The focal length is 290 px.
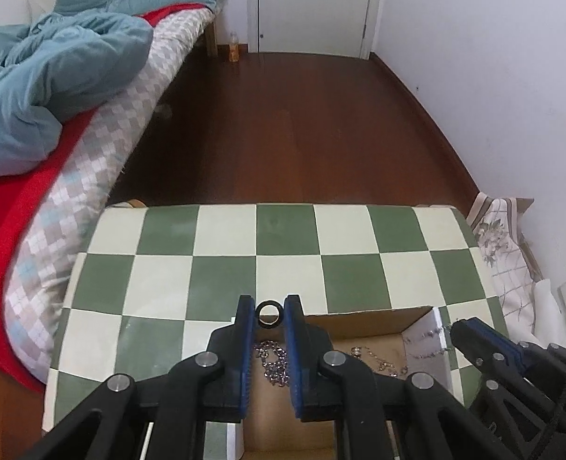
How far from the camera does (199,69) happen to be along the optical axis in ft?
5.436

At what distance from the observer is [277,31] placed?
1721 mm

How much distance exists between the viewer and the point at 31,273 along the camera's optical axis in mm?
270

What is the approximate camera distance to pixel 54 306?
27.9cm

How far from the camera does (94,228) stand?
0.339 metres

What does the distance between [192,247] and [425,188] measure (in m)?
1.050

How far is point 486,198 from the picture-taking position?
60.8 centimetres

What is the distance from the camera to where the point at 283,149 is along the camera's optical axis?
1155 mm

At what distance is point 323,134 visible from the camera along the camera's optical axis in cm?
124.2

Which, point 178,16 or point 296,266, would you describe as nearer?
point 296,266

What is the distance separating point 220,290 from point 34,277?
26.3cm

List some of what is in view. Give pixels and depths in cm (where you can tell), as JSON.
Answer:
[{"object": "small black ring", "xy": [267, 314]}, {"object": "green-and-white checkered table", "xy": [227, 238], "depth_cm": 34.4}, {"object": "chain", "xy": [428, 333]}]

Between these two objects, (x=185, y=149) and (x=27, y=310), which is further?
(x=185, y=149)

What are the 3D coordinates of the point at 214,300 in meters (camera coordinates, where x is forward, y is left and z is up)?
(0.296, 0.073, -0.076)

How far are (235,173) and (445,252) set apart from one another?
2.785ft

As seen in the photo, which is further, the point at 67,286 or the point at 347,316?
the point at 67,286

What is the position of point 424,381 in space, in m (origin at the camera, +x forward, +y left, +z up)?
(0.064, -0.039, -0.041)

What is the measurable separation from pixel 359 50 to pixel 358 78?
17.29 inches
